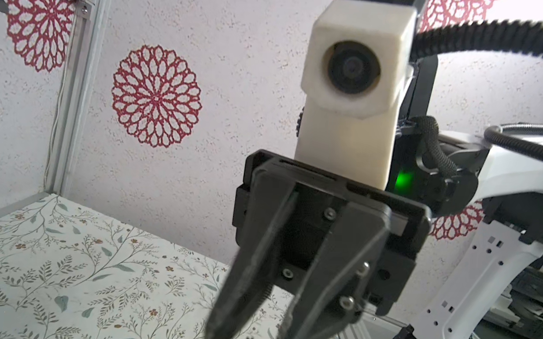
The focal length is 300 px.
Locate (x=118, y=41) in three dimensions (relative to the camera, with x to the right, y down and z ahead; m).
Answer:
(-0.340, -0.261, 0.657)

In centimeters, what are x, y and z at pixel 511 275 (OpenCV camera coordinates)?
(32.0, 13.6, 41.4)

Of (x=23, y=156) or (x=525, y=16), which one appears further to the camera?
(x=525, y=16)

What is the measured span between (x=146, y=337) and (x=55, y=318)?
12.5 cm

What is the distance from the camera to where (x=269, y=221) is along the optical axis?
0.14 m

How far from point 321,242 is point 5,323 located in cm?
42.6

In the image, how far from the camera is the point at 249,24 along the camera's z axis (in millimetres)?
663

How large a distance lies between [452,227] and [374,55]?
794 millimetres

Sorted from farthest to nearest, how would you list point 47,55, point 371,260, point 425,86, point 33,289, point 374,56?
point 47,55 > point 33,289 > point 425,86 > point 371,260 > point 374,56

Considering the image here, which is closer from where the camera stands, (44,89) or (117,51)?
(44,89)

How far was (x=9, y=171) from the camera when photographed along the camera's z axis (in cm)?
55.5

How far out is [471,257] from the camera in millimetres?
434

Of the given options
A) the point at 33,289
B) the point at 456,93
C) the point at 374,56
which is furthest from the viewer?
the point at 456,93

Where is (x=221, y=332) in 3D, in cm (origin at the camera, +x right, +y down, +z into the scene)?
(-1.9, 5.7, 10.4)

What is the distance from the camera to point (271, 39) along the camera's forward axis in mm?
671

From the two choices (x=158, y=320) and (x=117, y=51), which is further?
(x=117, y=51)

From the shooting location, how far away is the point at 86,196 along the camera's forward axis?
71.7 centimetres

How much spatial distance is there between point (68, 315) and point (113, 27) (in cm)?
55.5

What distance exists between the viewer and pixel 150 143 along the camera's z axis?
0.70 metres

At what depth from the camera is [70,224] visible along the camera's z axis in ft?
1.86

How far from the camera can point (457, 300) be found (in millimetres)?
431

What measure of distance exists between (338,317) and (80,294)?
0.45 metres

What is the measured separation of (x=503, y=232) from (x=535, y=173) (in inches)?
4.04
